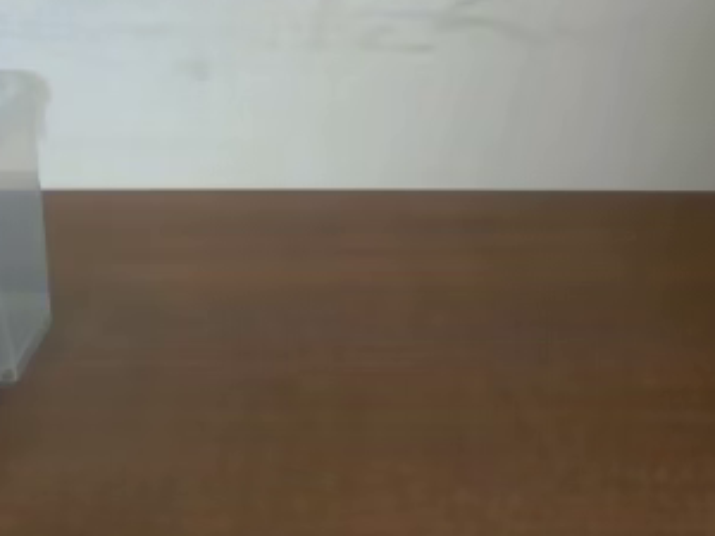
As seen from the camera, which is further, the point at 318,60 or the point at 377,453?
the point at 318,60

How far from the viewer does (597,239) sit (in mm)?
560

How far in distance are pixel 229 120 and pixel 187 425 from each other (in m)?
0.291

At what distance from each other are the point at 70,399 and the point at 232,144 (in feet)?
0.901

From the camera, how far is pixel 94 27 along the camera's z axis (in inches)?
21.87

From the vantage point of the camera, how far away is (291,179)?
61.8cm

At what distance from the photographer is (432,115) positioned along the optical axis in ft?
1.963

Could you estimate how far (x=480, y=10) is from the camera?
0.562 metres

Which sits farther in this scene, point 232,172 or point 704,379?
point 232,172

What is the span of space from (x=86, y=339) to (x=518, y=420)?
0.790 feet

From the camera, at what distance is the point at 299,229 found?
562 mm

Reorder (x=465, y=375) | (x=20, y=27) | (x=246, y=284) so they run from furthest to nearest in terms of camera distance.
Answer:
(x=20, y=27) → (x=246, y=284) → (x=465, y=375)

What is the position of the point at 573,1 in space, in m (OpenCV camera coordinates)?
(0.155, -0.192, 0.563)

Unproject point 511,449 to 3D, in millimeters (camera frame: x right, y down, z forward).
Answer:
(71, 85, 363)

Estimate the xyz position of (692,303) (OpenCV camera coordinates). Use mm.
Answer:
(206, 22, 482)

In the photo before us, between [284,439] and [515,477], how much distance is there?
0.107 m

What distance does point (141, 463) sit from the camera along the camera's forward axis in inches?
13.68

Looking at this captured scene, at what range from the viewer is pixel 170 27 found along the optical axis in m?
0.558

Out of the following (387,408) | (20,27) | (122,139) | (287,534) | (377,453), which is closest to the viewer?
(287,534)

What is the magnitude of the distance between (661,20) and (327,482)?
430 millimetres

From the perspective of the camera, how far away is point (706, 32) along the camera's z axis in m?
0.577

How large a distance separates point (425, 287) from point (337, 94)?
0.182m

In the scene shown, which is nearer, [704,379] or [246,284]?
[704,379]
